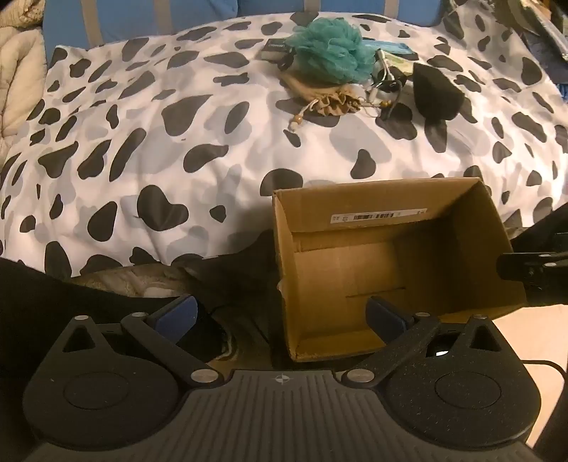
Prompt: Checking: how far is the spot at pixel (467, 279) from my camera right now?
Response: 11.5 inches

Prompt: Estimate the distance from the camera to the spot at pixel (234, 86).
Response: 14.2 inches

Prompt: what depth is the spot at pixel (442, 100) at
Response: 10.3 inches

Prompt: Estimate the distance from the camera to the spot at pixel (269, 135).
Response: 12.3 inches

Prompt: Checking: how far is the spot at pixel (444, 241) from my camera right now?
Response: 13.4 inches

Prompt: Range to the spot at pixel (124, 257)?
Response: 13.3 inches

Prompt: What's the distance to the spot at pixel (418, 274) from the camera position?
Response: 14.6 inches

